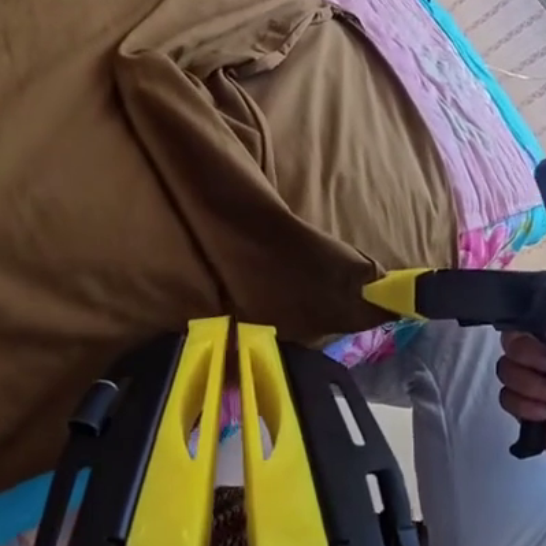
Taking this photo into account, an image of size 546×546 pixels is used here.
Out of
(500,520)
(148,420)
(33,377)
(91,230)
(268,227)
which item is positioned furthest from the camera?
(500,520)

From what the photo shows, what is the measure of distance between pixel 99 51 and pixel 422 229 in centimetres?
30.3

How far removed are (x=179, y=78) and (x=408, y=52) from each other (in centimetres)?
50.1

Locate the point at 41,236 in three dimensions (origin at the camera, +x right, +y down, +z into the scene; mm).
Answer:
(-101, -19, 152)

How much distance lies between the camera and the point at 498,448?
0.944 feet

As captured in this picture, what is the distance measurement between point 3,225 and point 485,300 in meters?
0.221

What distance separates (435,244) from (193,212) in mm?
272

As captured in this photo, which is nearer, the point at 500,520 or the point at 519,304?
the point at 519,304

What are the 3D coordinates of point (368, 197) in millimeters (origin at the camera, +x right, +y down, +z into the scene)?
(76, -61, 303)

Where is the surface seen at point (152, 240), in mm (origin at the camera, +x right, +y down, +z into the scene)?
(-57, -17, 180)

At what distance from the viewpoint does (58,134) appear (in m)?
0.171

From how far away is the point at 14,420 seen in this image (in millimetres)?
128

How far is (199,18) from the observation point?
27.1 centimetres

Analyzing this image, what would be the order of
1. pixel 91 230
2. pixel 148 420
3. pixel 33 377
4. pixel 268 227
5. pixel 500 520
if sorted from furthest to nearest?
pixel 500 520, pixel 268 227, pixel 91 230, pixel 33 377, pixel 148 420

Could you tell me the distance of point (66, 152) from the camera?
0.170 metres

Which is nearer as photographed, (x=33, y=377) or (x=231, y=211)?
(x=33, y=377)

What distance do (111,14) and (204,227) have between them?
0.182 metres

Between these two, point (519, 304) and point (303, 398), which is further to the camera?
point (519, 304)

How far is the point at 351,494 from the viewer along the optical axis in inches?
2.63

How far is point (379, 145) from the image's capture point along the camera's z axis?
0.342 meters

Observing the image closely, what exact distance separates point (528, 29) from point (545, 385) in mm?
1702

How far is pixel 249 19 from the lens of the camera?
30.5cm

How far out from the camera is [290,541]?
0.189ft
